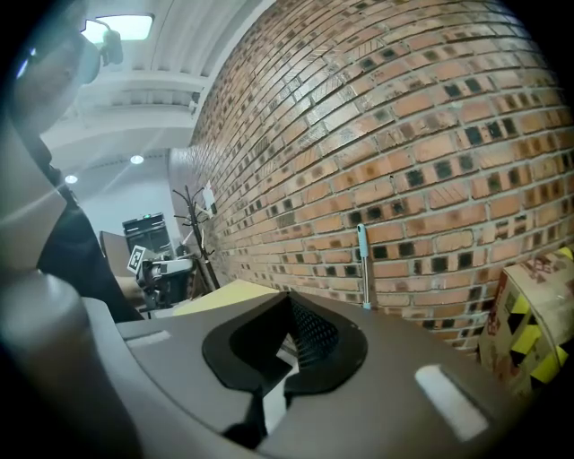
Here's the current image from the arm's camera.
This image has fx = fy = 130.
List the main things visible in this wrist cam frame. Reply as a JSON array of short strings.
["brick wall", "black gripper fingers", "grey surface", "thin upright tool with a light blue top", "box with yellow and black markings", "dark branching stand", "ceiling lights", "person at the left", "yellow flat surface"]
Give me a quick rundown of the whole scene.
It's an indoor space with a patterned brick wall on the right and a white ceiling with lights on. The black gripper is in front over a grey surface, with a thin blue-topped tool upright near the wall and a box with yellow and black markings at the right edge. A person is partly visible on the left, with equipment and a dark branching stand further back.
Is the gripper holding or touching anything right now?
The gripper doesn't appear to be holding anything.
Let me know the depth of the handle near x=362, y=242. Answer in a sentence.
I'd say 37 centimetres.
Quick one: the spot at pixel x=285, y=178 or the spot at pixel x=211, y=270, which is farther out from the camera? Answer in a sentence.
The spot at pixel x=211, y=270 is the more distant one.
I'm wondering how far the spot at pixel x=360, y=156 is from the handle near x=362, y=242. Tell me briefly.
Roughly 25 centimetres in a straight line.
